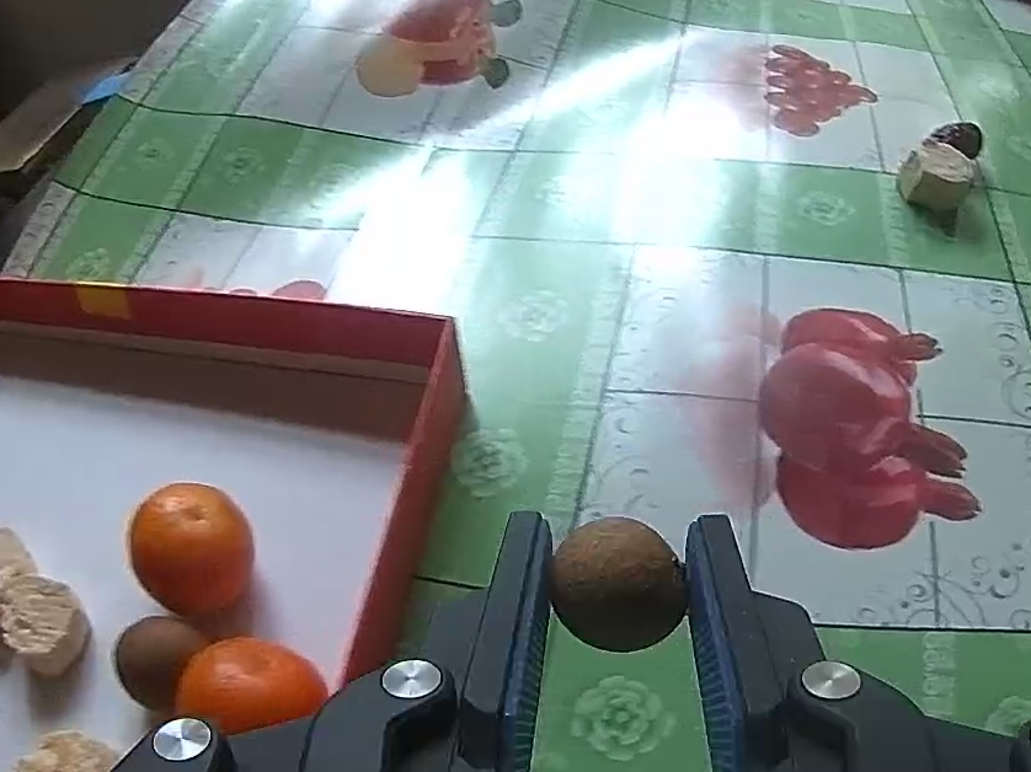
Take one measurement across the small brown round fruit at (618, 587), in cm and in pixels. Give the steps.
True size ~ 2.1 cm
Endpoints: (618, 516), (618, 653)
Apparent size = 653 - 516 = 137 px
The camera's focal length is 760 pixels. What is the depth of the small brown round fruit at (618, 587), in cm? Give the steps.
Depth = focal length * true size / apparent size = 760 * 2.1 / 137 = 11.6 cm
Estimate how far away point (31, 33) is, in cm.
128.9
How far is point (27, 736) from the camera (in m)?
0.137
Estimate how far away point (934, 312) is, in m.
0.244
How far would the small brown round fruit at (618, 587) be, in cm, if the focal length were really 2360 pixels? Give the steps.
Depth = focal length * true size / apparent size = 2360 * 2.1 / 137 = 36.2 cm
